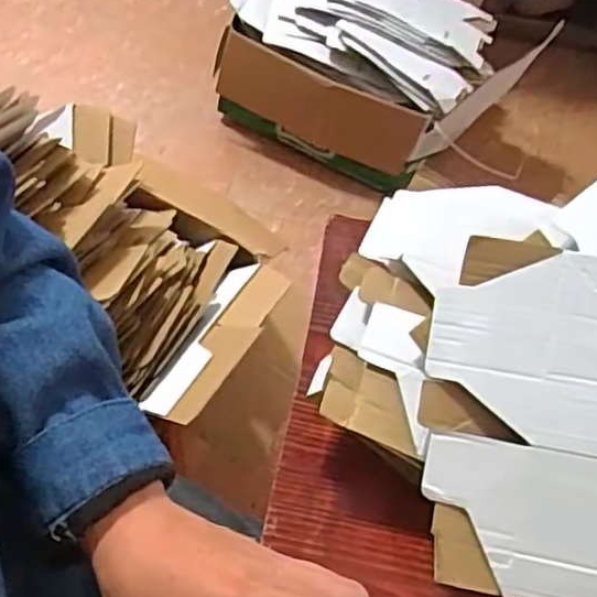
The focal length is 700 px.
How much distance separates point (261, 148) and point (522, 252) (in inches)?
39.54

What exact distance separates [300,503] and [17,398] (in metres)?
0.200

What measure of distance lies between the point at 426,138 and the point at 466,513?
0.923 m

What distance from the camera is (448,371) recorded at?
415 mm

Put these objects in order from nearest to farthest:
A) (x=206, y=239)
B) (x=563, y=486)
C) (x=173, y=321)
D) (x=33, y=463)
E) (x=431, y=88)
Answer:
(x=33, y=463) < (x=563, y=486) < (x=173, y=321) < (x=206, y=239) < (x=431, y=88)

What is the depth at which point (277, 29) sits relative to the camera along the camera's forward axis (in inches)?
48.36

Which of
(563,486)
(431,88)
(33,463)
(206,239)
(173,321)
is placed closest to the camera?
(33,463)

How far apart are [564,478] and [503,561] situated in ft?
0.190

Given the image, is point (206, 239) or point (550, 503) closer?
point (550, 503)

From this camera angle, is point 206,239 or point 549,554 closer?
point 549,554

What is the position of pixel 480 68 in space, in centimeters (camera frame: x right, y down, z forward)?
(32.2, -41.3, 130.3)

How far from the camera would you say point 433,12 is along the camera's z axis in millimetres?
1281

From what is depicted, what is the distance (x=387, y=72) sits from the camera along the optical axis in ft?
4.036

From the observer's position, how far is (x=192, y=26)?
1491 mm

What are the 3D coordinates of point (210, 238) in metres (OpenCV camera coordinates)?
(-0.110, -0.074, 0.858)

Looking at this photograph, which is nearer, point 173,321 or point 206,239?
point 173,321

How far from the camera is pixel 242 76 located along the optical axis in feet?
4.188

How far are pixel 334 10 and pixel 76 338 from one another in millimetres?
1033

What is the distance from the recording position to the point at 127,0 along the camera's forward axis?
151.6cm

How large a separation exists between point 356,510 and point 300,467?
0.147 feet

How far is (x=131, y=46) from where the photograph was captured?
147.3cm

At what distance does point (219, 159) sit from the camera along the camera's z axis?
1372mm

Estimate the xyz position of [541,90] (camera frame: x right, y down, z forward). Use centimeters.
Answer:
(52.5, -45.5, 160.2)
